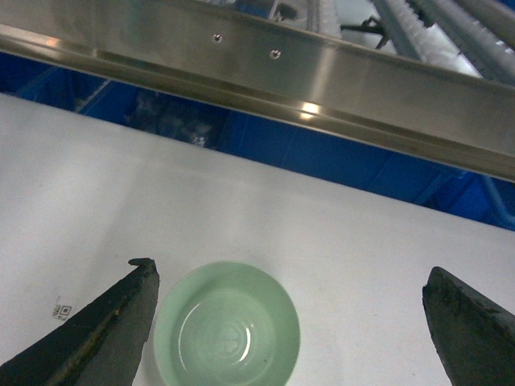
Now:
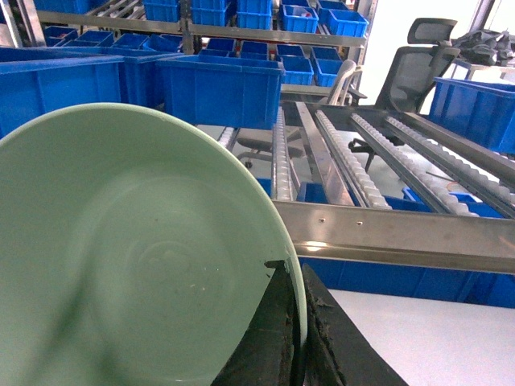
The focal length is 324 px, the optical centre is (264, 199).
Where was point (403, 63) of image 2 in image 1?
out of view
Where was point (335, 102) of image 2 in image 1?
out of view
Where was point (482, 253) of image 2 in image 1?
[451, 132]
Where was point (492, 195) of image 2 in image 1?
[501, 70]
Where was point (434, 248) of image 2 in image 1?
[383, 114]
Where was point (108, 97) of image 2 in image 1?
out of view
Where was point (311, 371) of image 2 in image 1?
on the gripper
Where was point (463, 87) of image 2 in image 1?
out of view
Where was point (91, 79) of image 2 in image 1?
out of view
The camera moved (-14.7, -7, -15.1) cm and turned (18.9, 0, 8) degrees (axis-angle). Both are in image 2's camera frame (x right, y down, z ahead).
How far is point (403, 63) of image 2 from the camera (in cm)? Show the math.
Match in image 1: out of view, so can't triangulate
Estimated depth ≈ 187.6 cm
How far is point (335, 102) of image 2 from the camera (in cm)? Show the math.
Match in image 1: out of view, so can't triangulate
Estimated depth ≈ 153.4 cm
